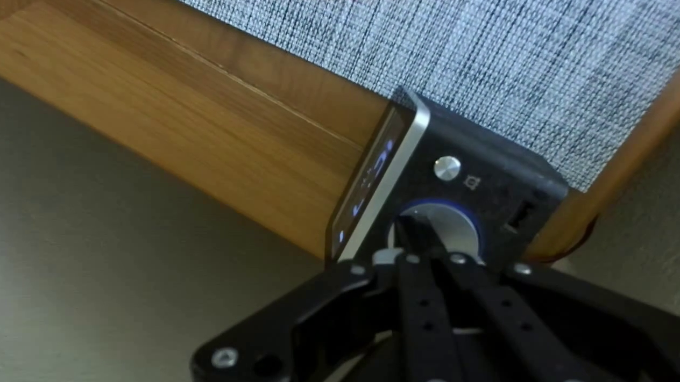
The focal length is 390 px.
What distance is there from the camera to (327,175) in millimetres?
243

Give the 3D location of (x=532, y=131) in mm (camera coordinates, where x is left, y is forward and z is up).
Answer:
(-101, 207, 31)

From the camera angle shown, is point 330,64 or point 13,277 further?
point 13,277

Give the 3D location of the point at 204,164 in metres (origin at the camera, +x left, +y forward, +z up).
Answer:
(0.089, 0.260, 0.018)

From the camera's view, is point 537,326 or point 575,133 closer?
point 537,326

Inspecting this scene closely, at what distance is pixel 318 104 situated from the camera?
0.756ft

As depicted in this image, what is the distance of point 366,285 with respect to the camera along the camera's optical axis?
11.7 centimetres

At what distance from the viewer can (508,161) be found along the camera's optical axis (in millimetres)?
156

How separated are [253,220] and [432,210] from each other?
0.474 ft

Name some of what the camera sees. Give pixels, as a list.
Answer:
- ring-lit round silver button [459, 234]

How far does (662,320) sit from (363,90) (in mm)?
167

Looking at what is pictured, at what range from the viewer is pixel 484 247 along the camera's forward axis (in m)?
0.163

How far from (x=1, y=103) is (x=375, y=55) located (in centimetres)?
27.2

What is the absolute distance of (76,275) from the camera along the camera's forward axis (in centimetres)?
33.3

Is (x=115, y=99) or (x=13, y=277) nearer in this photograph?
(x=115, y=99)

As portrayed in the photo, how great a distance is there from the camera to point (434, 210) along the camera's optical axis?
0.162 metres

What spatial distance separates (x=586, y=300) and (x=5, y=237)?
41.6 centimetres

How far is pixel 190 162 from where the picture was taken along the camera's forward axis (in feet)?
0.858
